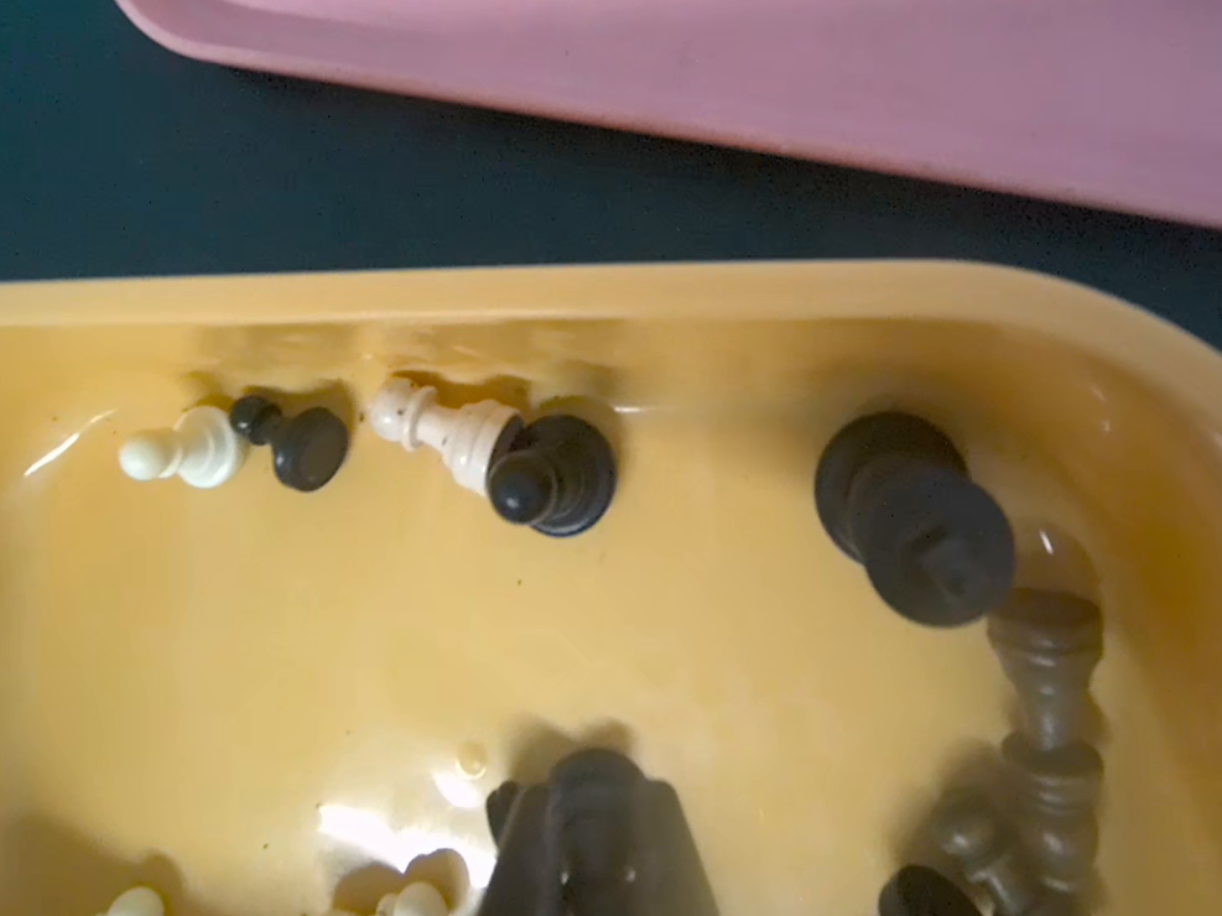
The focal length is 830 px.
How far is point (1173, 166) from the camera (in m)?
0.133
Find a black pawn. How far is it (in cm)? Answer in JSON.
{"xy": [303, 438], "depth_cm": 16.1}
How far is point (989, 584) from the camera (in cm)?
10.1
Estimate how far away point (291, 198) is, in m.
0.183
